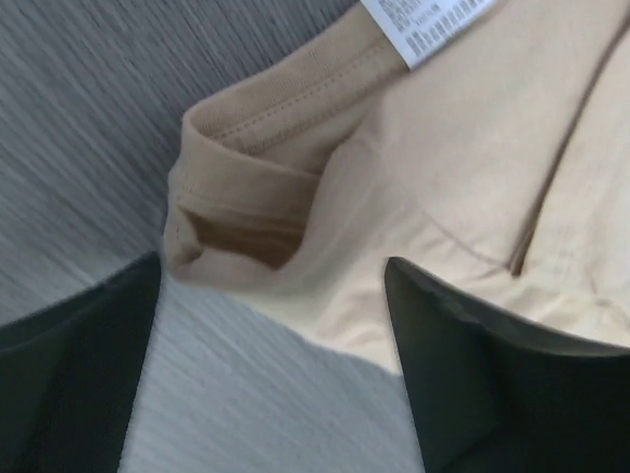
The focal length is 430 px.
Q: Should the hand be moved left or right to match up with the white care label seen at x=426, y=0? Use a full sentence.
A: The side of the gripper that the white care label seen at x=426, y=0 is on is the right.
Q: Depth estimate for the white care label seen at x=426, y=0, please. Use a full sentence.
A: The range from the camera to the white care label seen at x=426, y=0 is 125 millimeters.
